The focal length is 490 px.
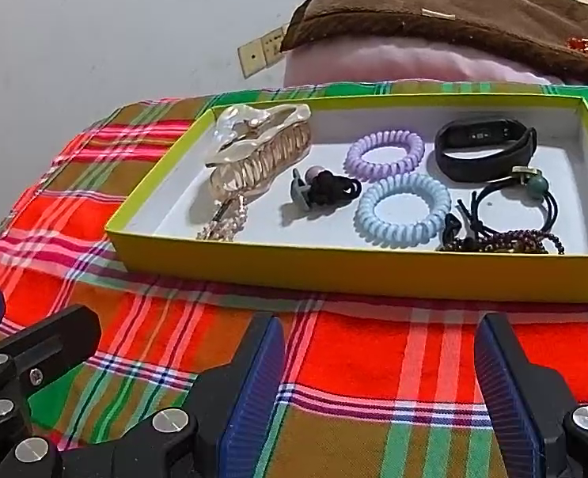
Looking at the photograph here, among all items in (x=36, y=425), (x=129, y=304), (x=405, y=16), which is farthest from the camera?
(x=405, y=16)

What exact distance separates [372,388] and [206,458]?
13.2 cm

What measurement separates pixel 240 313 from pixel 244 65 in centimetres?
115.9

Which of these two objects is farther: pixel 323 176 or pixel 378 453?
pixel 323 176

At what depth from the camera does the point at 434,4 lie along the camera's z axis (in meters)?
0.512

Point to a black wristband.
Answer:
(484, 148)

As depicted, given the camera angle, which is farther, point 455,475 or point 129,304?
point 129,304

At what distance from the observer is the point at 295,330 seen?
0.755 feet

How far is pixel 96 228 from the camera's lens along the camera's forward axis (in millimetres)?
339

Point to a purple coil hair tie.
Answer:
(384, 153)

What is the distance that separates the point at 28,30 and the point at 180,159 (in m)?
0.756

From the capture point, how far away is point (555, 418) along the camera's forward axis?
0.073m

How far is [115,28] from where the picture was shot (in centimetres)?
96.9

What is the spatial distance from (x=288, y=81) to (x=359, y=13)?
151 mm

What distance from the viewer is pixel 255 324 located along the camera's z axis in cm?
11.7

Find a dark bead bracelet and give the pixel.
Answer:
(506, 243)

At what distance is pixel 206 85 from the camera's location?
47.75 inches

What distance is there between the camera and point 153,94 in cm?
110.4

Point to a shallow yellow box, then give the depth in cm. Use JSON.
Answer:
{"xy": [364, 271], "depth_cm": 22.2}

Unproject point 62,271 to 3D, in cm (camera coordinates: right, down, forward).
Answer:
(-15.9, 2.4, 30.7)

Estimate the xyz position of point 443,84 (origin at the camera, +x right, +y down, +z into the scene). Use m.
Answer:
(0.123, -0.130, 0.380)

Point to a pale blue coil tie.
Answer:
(401, 211)
